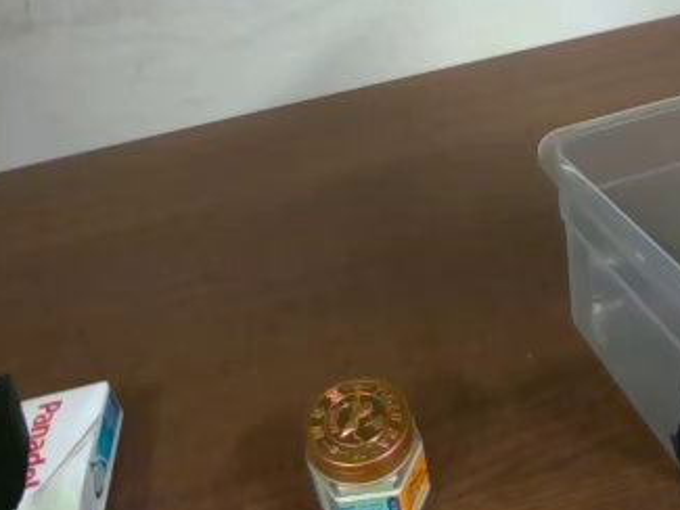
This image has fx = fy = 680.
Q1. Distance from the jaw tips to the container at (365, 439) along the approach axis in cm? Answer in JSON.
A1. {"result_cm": 10.0}

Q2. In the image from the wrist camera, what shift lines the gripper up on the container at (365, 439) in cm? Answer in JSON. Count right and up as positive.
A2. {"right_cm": 0.2, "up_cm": -11.8}

